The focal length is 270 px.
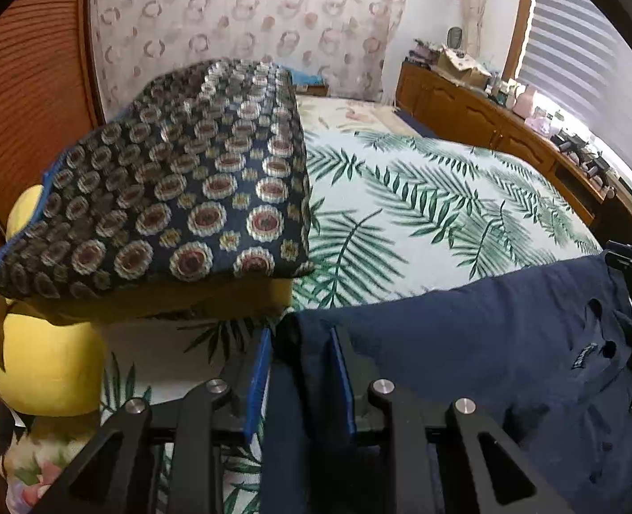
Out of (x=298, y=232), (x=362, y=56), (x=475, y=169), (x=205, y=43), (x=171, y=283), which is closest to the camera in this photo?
(x=171, y=283)

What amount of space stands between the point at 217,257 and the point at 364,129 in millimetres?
1129

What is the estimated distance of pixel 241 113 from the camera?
158mm

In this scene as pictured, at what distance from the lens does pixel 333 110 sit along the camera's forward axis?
46.38 inches

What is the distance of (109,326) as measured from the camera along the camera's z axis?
0.13 meters

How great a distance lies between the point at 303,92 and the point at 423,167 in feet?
5.43

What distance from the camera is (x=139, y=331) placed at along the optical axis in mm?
131

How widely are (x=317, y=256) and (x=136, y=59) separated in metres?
2.09

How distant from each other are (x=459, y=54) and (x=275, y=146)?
2289 mm

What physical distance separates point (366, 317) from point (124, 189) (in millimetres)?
137

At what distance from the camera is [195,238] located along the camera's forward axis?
0.314 ft

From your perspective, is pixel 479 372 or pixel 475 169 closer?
pixel 479 372

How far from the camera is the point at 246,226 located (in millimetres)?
105

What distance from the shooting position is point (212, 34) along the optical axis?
4.236 ft

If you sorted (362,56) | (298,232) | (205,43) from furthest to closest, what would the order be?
1. (362,56)
2. (205,43)
3. (298,232)

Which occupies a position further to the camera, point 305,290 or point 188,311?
point 305,290

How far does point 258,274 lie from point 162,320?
0.08 m

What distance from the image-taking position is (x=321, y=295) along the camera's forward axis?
0.17m

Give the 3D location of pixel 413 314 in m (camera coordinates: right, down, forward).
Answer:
(0.052, 0.030, 0.136)

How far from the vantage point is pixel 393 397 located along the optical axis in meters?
0.07

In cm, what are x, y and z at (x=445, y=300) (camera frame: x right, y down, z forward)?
(7.4, 2.4, 14.3)

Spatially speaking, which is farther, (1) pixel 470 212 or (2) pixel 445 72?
(2) pixel 445 72

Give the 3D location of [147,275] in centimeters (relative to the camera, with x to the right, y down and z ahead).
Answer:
(-6.1, 0.6, 8.5)
